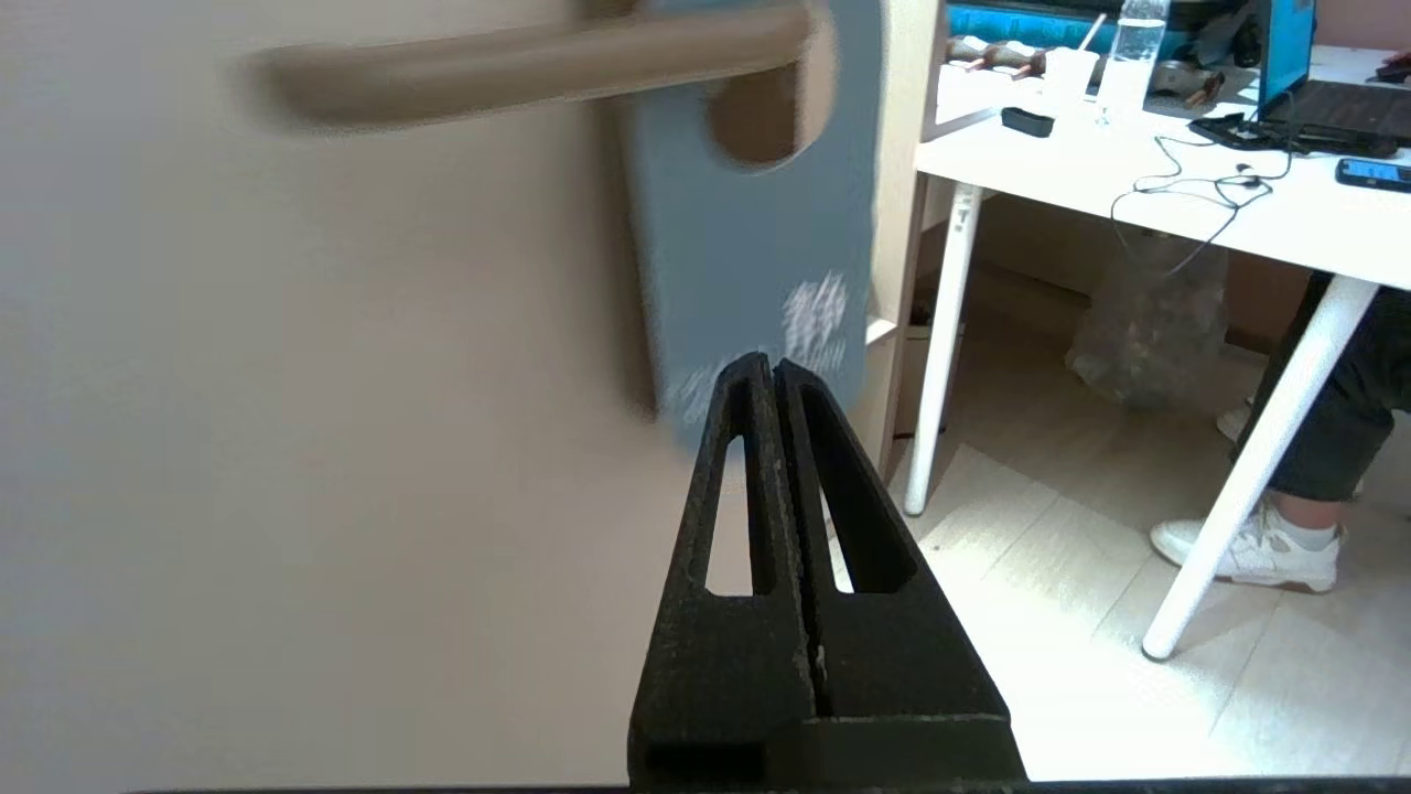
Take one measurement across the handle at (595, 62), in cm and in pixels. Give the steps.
Physical size ≈ 12.7 cm
Edge pixels: (274, 92), (806, 43)
Size in the image = √((806 - 274)² + (92 - 43)²) = 534 px
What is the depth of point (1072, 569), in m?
1.33
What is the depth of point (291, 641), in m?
0.29
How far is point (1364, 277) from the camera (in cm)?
73.3
